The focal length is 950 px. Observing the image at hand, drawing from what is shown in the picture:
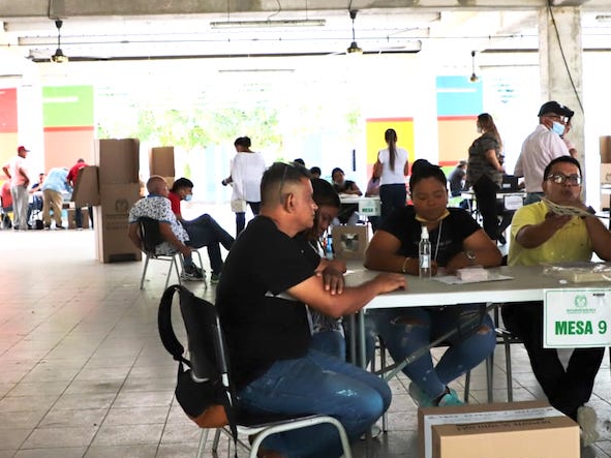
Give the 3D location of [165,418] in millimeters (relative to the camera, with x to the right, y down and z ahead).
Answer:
(-582, 789, 3910)

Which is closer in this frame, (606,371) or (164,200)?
(606,371)

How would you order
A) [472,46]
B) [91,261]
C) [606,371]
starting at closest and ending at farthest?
[606,371] < [91,261] < [472,46]

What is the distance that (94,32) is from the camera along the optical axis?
1800cm

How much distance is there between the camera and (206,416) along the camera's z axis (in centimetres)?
258

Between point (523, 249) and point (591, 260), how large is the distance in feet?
0.97

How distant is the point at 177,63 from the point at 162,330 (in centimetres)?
1876

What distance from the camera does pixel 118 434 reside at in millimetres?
3675

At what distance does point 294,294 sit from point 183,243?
17.3 ft

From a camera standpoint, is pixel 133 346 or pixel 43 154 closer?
pixel 133 346

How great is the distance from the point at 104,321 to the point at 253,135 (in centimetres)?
1966

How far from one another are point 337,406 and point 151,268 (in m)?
7.65

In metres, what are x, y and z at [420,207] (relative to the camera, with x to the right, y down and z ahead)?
(0.44, -0.08, 3.67)

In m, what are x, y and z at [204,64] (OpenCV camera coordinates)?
(-2.27, -3.67, 21.11)

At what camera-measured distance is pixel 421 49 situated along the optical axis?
20731 mm

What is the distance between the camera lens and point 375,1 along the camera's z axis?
12128 millimetres

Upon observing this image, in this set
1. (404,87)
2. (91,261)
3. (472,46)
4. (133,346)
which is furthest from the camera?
(404,87)

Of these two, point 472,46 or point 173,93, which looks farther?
point 173,93

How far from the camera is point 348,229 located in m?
5.61

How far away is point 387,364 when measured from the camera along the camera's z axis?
4626 millimetres

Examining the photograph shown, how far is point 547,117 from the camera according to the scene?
680 cm

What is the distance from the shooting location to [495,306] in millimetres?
3644

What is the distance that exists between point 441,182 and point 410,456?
3.43ft
